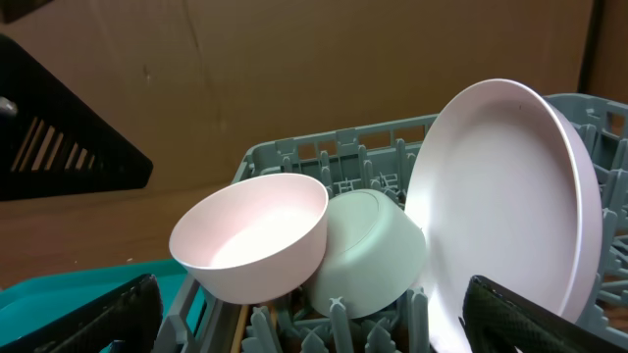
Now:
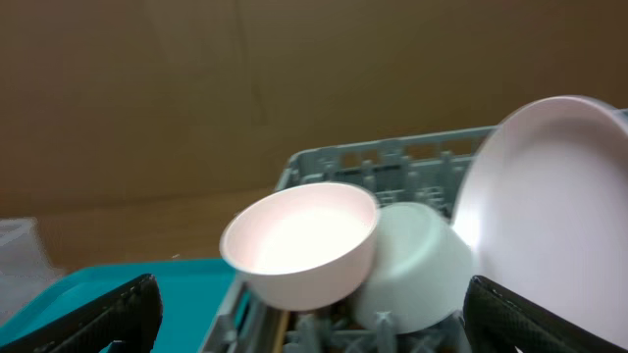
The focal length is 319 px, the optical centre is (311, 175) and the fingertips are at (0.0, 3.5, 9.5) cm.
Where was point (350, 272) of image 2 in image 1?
[302, 260]
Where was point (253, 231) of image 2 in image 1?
[205, 226]
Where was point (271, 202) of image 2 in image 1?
[224, 195]
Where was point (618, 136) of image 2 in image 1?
[548, 118]
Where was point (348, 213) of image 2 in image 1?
[300, 202]
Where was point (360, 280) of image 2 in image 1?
[314, 269]
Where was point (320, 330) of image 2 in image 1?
[278, 322]
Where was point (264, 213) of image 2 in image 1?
[217, 206]
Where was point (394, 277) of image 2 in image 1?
[347, 262]
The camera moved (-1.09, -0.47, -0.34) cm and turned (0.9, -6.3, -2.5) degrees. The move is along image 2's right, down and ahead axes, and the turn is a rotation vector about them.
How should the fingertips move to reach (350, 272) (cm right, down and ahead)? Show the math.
In image 1: (302, 260)
Lens distortion: small
With the camera's turn undone = (302, 260) rotated by (-0.9, 6.3, 2.5) degrees = (333, 266)
Disparity in x = 333 - 350 = -17 px
Pixels from centre = 333 - 311 = 22 px
Depth = (focal length * move right - pixels from centre * move ahead) / disparity = (319 * (-1.09) - 22 * (-0.34)) / (-17) = (-347.71 - (-7.48)) / (-17) = -340.23 / (-17) = 20.0 cm
Right of the camera = (x - centre x) * depth / focal length = (350 - 311) * 20.0 / 319 = 2.4 cm
Down from the camera = (y - centre y) * depth / focal length = (272 - 175) * 20.0 / 319 = 6.1 cm
Offset = (right, down, depth) - fingertips = (2.4, 6.1, 20.0) - (0.0, 3.5, 9.5) = (2.4, 2.6, 10.5) cm
Would closing now pinch that exact spot? no
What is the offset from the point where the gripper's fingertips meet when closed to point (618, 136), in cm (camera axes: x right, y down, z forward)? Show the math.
In image 1: (548, 118)
Lens distortion: small
With the camera's turn undone = (548, 118) rotated by (-0.9, 6.3, 2.5) degrees = (609, 130)
Disparity in x = 609 - 618 = -9 px, too small to triangulate
Depth: about 16.1 cm
Right of the camera: about 15.7 cm
Down from the camera: about -2.0 cm
Offset = (right, down, depth) - fingertips = (15.7, -2.0, 16.1) - (0.0, 3.5, 9.5) = (15.7, -5.5, 6.6) cm
Would closing now pinch that exact spot? no
